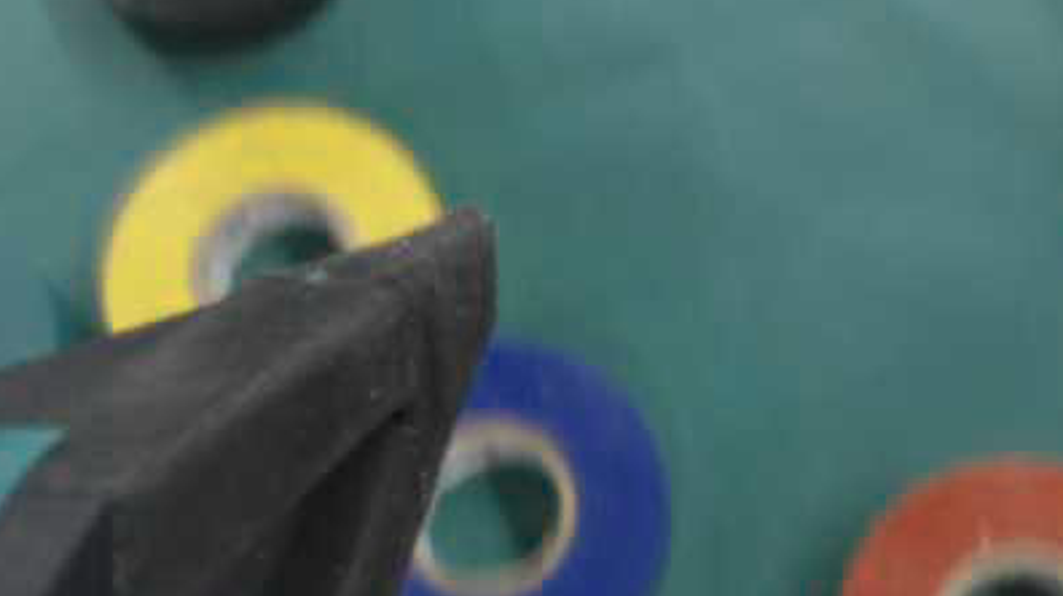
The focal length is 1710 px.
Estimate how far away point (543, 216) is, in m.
0.406
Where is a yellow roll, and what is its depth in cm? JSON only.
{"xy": [267, 167], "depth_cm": 39.0}
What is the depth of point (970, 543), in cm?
35.5
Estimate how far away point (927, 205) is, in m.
0.407
